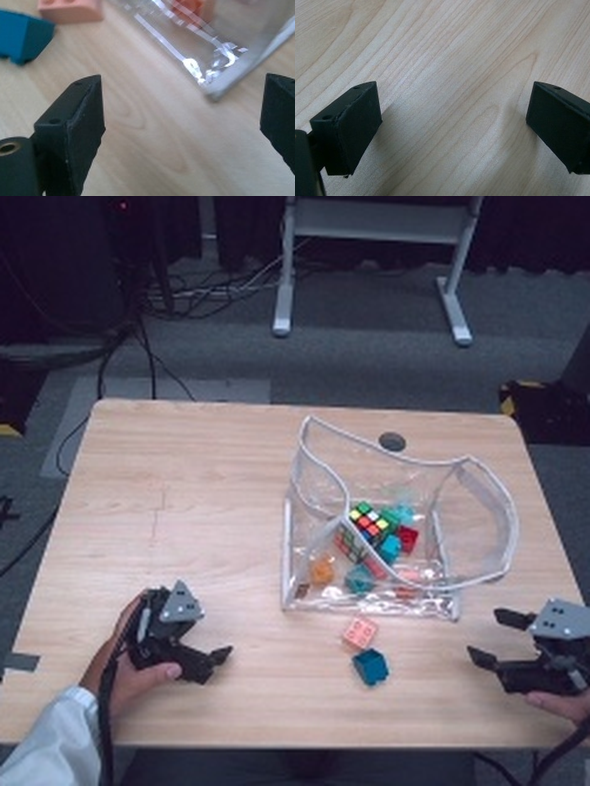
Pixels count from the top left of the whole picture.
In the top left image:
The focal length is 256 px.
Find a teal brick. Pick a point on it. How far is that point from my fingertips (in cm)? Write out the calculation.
Where the fingertips would meet: at (180, 92), depth ~ 11.2 cm
Teal brick: at (18, 37), depth ~ 17.3 cm
Ahead = object depth - fingertip depth = 17.3 - 11.2 = 6.1 cm
Right of the fingertips ~ -10.5 cm
Down from the fingertips ~ -3.3 cm
Straight-line distance = sqrt(ahead**2 + right**2 + down**2) = sqrt(6.1**2 + (-10.5)**2 + (-3.3)**2) = 12.6 cm
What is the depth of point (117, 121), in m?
0.167
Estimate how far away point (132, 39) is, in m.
0.208
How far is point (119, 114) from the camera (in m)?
0.170
